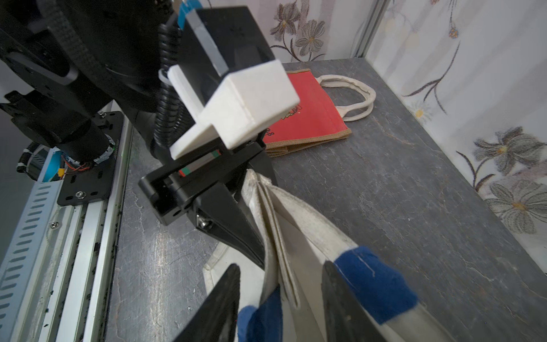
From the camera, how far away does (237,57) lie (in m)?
0.081

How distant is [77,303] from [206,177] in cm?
30.7

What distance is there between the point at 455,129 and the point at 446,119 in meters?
0.031

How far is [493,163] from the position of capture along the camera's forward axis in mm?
418

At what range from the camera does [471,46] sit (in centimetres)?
42.3

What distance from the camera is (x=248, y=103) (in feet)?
0.232

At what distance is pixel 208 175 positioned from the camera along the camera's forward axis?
139 millimetres

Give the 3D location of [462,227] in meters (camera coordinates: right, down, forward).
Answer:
(0.367, 0.115, 0.381)

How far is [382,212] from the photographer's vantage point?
15.02 inches

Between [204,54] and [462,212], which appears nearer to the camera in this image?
[204,54]

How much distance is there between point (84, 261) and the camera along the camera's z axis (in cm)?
28.9

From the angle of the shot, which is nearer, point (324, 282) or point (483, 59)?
point (324, 282)

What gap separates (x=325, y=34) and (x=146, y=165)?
63.9cm

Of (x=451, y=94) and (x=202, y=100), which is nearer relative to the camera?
(x=202, y=100)

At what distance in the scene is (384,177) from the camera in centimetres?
42.5

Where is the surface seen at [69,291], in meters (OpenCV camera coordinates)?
(-0.291, 0.164, 0.269)

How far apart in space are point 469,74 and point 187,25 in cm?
60.4

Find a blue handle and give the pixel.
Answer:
(373, 284)
